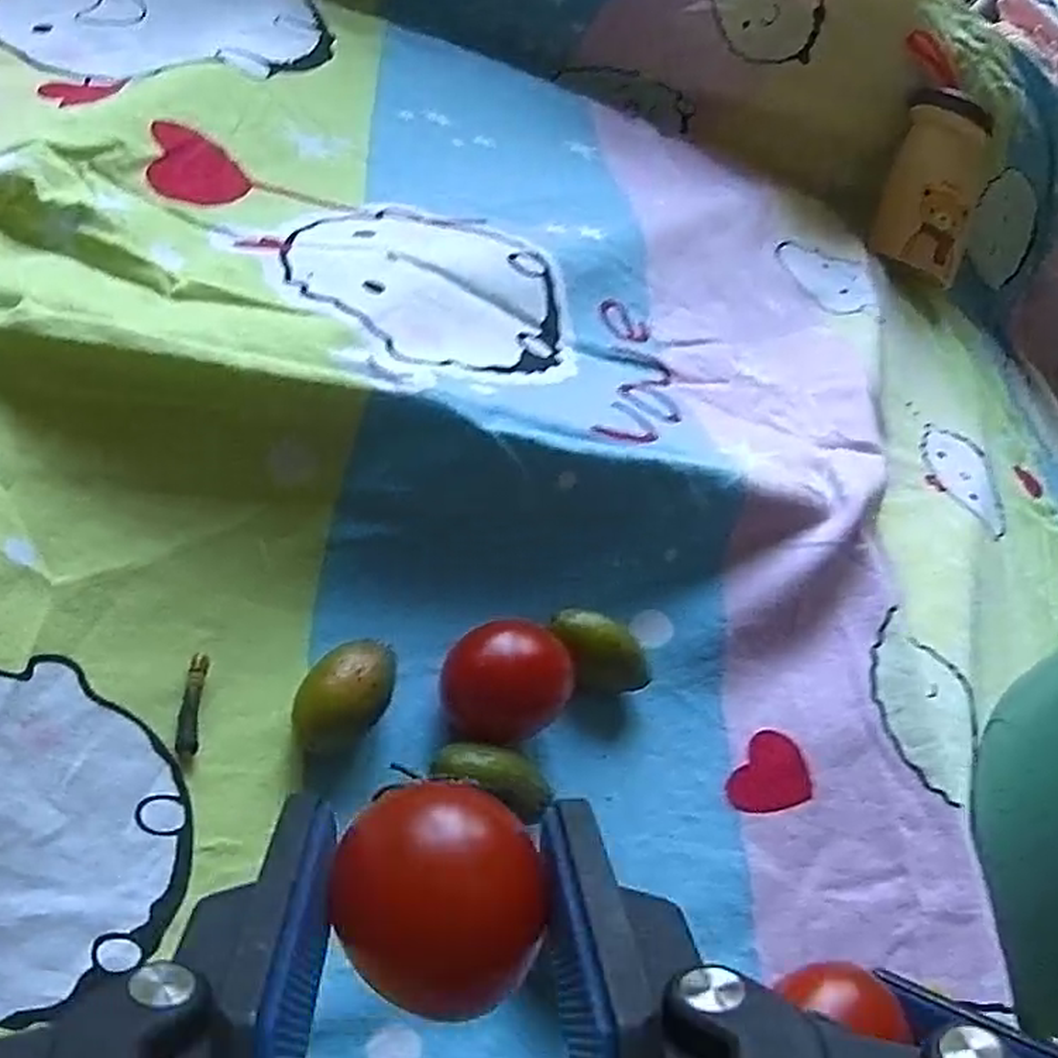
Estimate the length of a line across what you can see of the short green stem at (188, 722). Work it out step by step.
Real size ≈ 2.5 cm
Opposite edges: (183, 770), (197, 654)
Size in the image = √((197 − 183)² + (770 − 654)²) = 117 px
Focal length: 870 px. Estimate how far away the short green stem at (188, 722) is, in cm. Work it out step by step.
Depth = focal length × real size / size in the image = 870 × 2.5 / 117 = 18.6 cm
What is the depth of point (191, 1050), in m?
0.073
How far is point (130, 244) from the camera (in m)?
0.219
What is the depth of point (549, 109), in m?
0.398
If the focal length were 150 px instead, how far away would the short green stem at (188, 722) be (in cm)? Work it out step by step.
Depth = focal length × real size / size in the image = 150 × 2.5 / 117 = 3.2 cm
